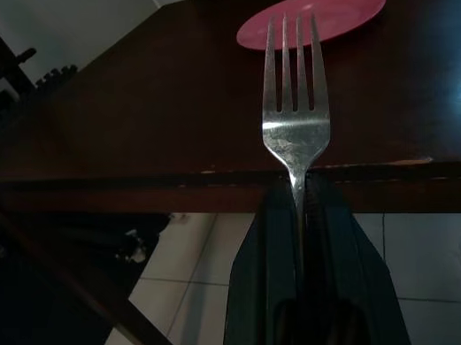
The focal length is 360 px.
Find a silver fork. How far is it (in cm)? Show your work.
Location: (295, 134)
Opposite edges: (263, 136), (329, 136)
Size in pixels = 329 - 263 = 66 px
Physical size ~ 2.2 cm
Distance = focal length * physical size / size in pixels = 360 * 2.2 / 66 = 12.0 cm
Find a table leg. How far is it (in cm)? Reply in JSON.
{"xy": [128, 325], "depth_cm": 70.5}
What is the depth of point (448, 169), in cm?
22.6
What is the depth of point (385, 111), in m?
0.28
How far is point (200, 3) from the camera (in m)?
0.81
